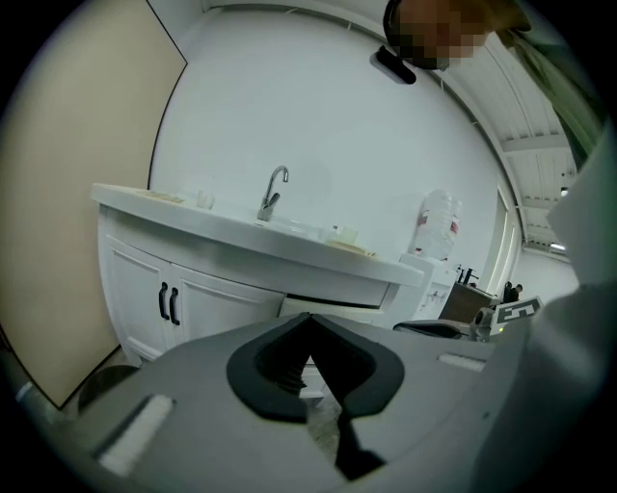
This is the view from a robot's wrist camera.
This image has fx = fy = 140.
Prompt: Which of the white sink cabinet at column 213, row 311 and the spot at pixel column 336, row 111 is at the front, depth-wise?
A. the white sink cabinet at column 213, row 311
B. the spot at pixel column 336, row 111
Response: A.

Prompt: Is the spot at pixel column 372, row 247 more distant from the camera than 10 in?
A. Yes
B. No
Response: A.

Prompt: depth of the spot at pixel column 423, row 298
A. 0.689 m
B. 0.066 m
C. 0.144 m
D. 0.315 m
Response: A.

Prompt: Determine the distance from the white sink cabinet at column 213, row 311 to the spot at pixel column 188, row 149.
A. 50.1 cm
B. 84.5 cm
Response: B.

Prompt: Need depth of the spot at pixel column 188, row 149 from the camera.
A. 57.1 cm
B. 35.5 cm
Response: A.

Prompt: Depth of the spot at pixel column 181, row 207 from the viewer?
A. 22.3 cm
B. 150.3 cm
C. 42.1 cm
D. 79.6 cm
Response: A.

